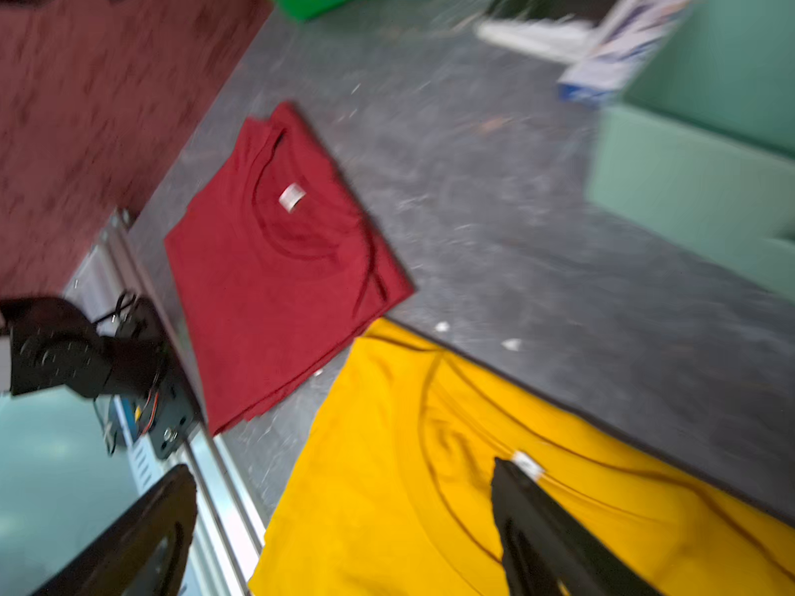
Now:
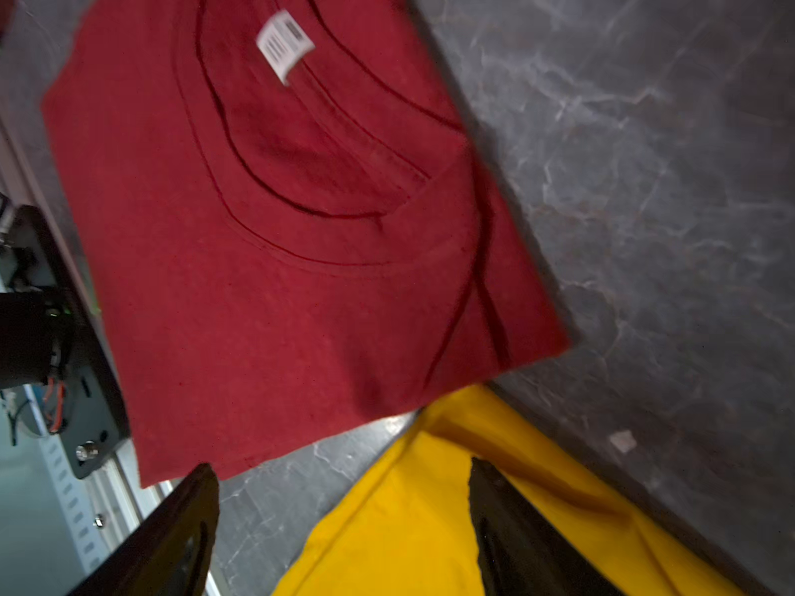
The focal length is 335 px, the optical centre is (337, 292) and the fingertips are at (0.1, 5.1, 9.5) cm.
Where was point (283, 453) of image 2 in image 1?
[294, 381]
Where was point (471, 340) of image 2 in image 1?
[372, 296]
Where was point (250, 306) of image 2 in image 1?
[277, 309]
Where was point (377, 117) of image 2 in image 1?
[329, 217]
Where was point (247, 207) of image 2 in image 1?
[276, 264]
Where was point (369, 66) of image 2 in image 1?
[327, 199]
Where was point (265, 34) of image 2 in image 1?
[284, 193]
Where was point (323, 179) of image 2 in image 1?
[309, 244]
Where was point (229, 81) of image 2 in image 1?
[267, 214]
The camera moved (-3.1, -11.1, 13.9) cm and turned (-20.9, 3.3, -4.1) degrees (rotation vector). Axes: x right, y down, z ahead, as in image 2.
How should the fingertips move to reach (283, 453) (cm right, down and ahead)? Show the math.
Match in image 1: (294, 381)
Lens distortion: small
Without the rotation = (294, 381) rotated by (20.9, -3.3, 4.1) degrees = (274, 253)
Disparity in y = 253 - 453 = -200 px
Pixels from centre = 253 - 292 = -39 px
Depth = (focal length × move down - pixels from centre × move ahead) / disparity = (335 × (-11.1) - (-39) × 13.9) / (-200) = (-3718.5 - (-542.1)) / (-200) = -3176.4 / (-200) = 15.9 cm
Right of the camera ≈ -2.6 cm
Down from the camera ≈ 7.1 cm
From the fingertips = (right, down, depth) - fingertips = (-2.6, 7.1, 15.9) - (0.1, 5.1, 9.5) = (-2.7, 2.0, 6.4) cm
Is that point where the fingertips would close? no
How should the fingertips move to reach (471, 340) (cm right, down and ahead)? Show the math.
Match in image 1: (372, 296)
Lens distortion: small
Without the rotation = (372, 296) rotated by (20.9, -3.3, 4.1) degrees = (358, 171)
Disparity in y = 171 - 340 = -169 px
Pixels from centre = 171 - 292 = -121 px
Depth = (focal length × move down - pixels from centre × move ahead) / disparity = (335 × (-11.1) - (-121) × 13.9) / (-169) = (-3718.5 - (-1681.9)) / (-169) = -2036.6 / (-169) = 12.1 cm
Right of the camera = (x - centre x) × depth / focal length = (471 - 337) × 12.1 / 335 = 4.8 cm
Down from the camera = (y - centre y) × depth / focal length = (340 - 292) × 12.1 / 335 = 1.7 cm
From the fingertips = (right, down, depth) - fingertips = (4.8, 1.7, 12.1) - (0.1, 5.1, 9.5) = (4.7, -3.4, 2.6) cm
Is that point where the fingertips would close? no
